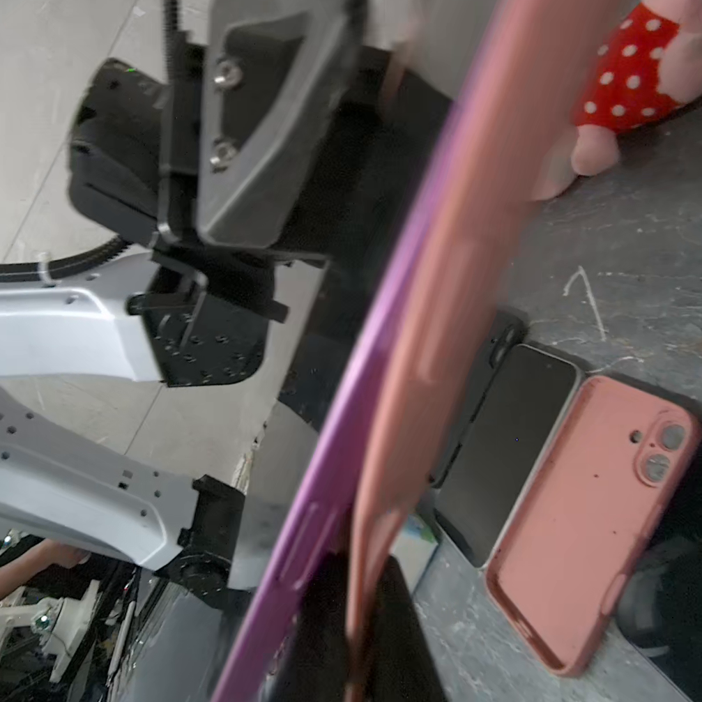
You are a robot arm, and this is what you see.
### If the pink plush toy slid sideways at a constant speed, which way, left or right, would get it out of the photo sooner?
a) right
b) left
a

### To slide the pink plush toy to the horizontal centre of the photo, which way should it move, right or left?
a) left
b) right
a

### Where should a text box go to avoid covering the salmon-pink phone case located at (588,512), right or left?
a) right
b) left
b

